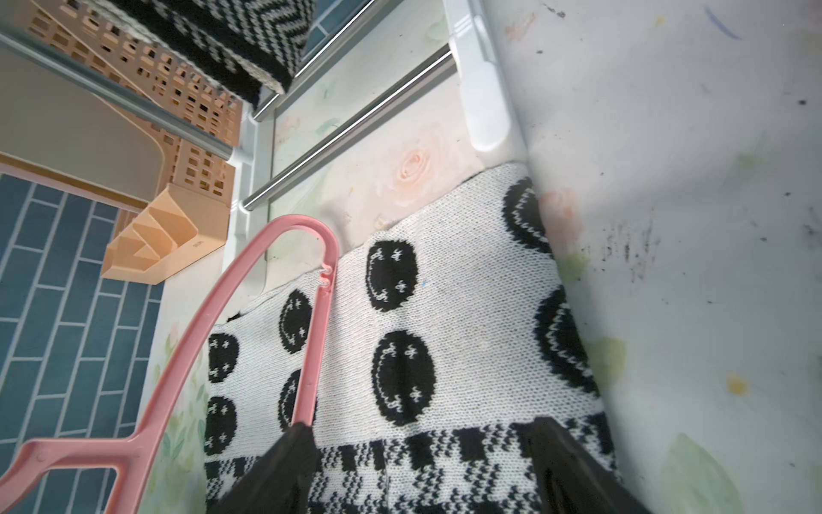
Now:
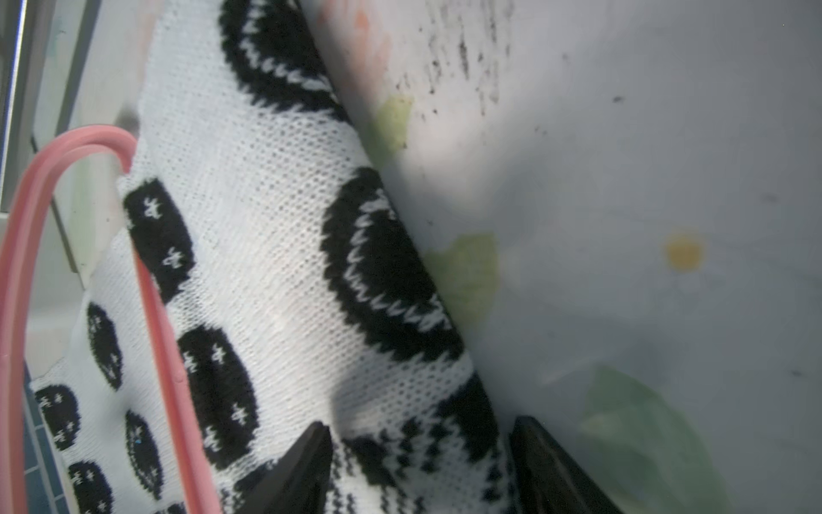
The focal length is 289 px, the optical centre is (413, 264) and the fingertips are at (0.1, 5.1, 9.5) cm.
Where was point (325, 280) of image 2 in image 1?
[533, 333]
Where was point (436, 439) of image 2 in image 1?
[584, 434]
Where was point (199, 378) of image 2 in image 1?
[397, 361]
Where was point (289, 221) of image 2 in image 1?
[518, 299]
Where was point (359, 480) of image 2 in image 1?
[513, 454]
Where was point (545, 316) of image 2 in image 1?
[651, 395]
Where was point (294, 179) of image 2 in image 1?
[527, 280]
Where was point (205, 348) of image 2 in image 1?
[404, 345]
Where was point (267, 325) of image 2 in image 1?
[472, 345]
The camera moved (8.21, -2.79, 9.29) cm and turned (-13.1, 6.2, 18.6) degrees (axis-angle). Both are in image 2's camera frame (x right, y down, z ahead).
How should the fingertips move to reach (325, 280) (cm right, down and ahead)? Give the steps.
In image 1: (533, 333)
Lens distortion: small
Without the rotation = (533, 333) rotated by (13.1, -6.2, -18.6) degrees = (501, 231)
Shift in x = 501 - 325 = 176 px
Pixels from centre = 501 - 413 = 88 px
Depth = (focal length * move right - pixels from centre * move ahead) / shift = (289 * 8.21 - 88 * 9.29) / 176 = (2372.69 - 817.52) / 176 = 1555.17 / 176 = 8.8 cm
Right of the camera = (x - centre x) * depth / focal length = (325 - 413) * 8.8 / 289 = -2.7 cm
Down from the camera = (y - centre y) * depth / focal length = (280 - 264) * 8.8 / 289 = 0.5 cm
From the fingertips = (right, down, depth) - fingertips = (-2.7, 0.5, 8.8) - (0.1, 5.1, 9.5) = (-2.8, -4.6, -0.7) cm
Between the fingers? no
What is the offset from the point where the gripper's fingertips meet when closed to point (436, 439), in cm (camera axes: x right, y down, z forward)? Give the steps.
In image 1: (584, 434)
Lens distortion: small
Without the rotation = (584, 434) rotated by (13.1, -6.2, -18.6) degrees = (562, 300)
Shift in y = 300 - 439 = -139 px
Pixels from centre = 300 - 264 = 36 px
Depth = (focal length * move down - pixels from centre * move ahead) / shift = (289 * (-2.79) - 36 * 9.29) / (-139) = (-806.31 - 334.44) / (-139) = -1140.75 / (-139) = 8.2 cm
Right of the camera ~ 0.7 cm
Down from the camera ~ 4.6 cm
From the fingertips = (right, down, depth) - fingertips = (0.7, 4.6, 8.2) - (0.1, 5.1, 9.5) = (0.6, -0.5, -1.3) cm
Between the fingers? yes
